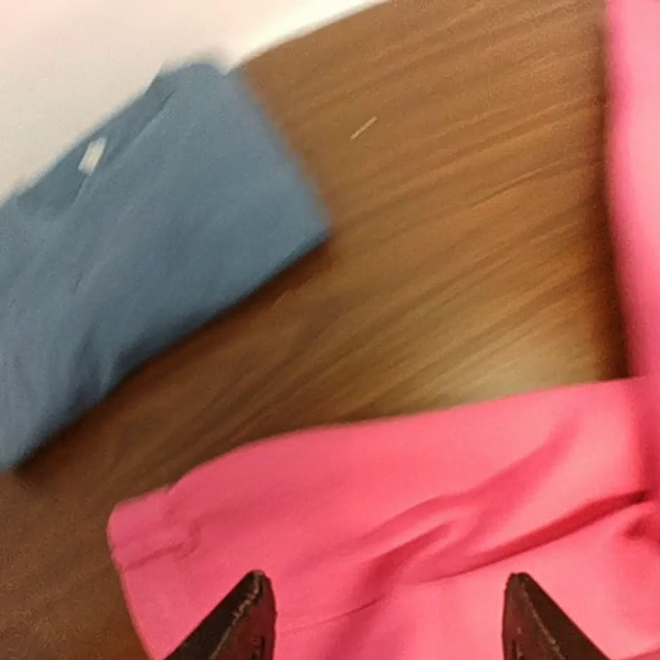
**Question:** What's the along-axis gap between the gripper tips and the cloth at (655, 496)?
A) 5 cm B) 8 cm
**Answer:** B) 8 cm

**Question:** What planar nudge makes the fingers point straight at the small pale tag?
A) 22 cm left, 11 cm up B) 22 cm right, 11 cm down C) 22 cm right, 11 cm up D) 22 cm left, 11 cm down
**Answer:** A) 22 cm left, 11 cm up

**Question:** Sideways, where's the cloth at (655, 496) compared to the fingertips?
A) 12 cm right B) 12 cm left
**Answer:** A) 12 cm right

**Question:** What is the forward (approach-axis) distance from the jaw tips to the small pale tag?
A) 39 cm B) 26 cm
**Answer:** B) 26 cm

